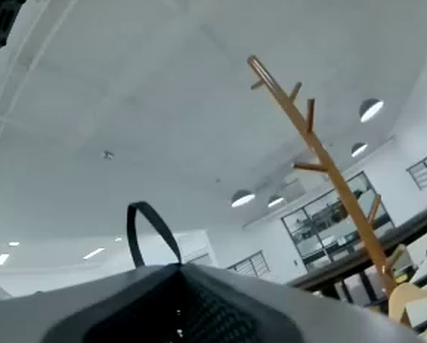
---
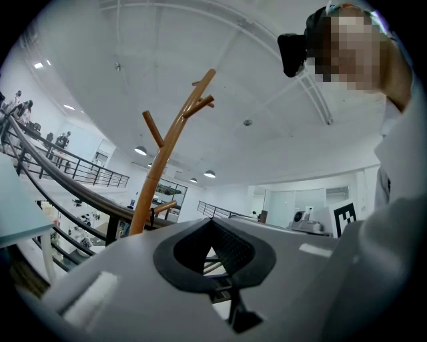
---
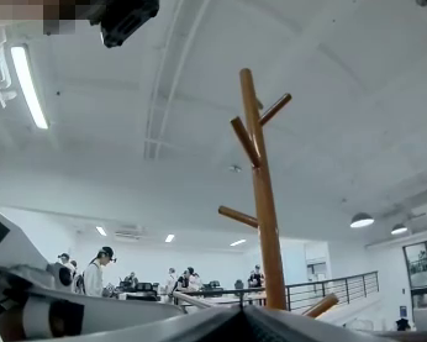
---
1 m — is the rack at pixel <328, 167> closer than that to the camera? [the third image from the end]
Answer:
yes
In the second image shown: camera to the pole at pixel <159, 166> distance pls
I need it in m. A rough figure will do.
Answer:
0.2 m
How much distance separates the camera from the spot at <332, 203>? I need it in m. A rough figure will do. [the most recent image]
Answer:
4.3 m
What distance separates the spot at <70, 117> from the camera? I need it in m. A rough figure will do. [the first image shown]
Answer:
2.5 m
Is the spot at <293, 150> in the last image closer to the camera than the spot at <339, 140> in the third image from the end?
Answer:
yes
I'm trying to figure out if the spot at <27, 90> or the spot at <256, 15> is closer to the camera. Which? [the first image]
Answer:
the spot at <27, 90>
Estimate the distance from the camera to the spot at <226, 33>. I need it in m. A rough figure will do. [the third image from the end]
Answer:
2.5 m
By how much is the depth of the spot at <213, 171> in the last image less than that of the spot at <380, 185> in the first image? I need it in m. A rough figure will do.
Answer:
2.1 m
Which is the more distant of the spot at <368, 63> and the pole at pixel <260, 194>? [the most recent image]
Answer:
the spot at <368, 63>
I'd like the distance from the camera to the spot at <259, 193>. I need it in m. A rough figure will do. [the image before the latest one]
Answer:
4.3 m
